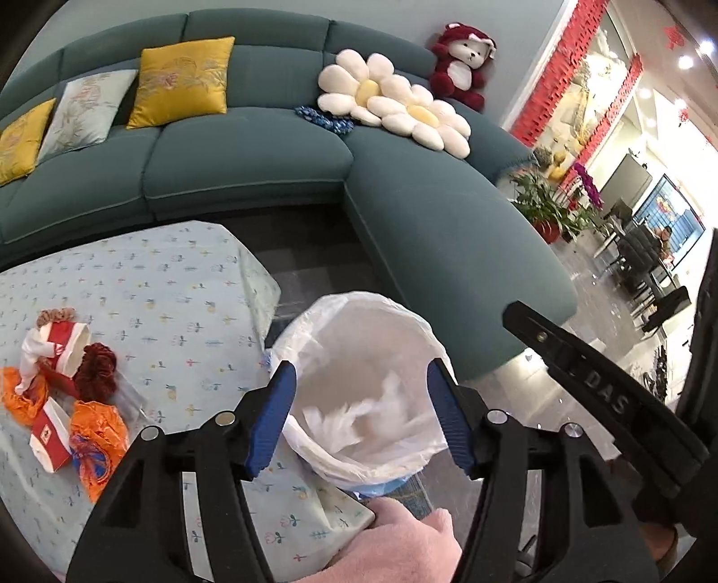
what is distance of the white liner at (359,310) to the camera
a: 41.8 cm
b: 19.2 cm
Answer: a
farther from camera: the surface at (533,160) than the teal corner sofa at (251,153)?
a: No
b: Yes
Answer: b
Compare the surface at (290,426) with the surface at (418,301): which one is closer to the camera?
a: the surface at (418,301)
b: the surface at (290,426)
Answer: b
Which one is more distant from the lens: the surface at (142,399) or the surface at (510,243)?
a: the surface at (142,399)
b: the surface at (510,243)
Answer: b
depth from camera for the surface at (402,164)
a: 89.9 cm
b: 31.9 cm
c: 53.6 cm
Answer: a
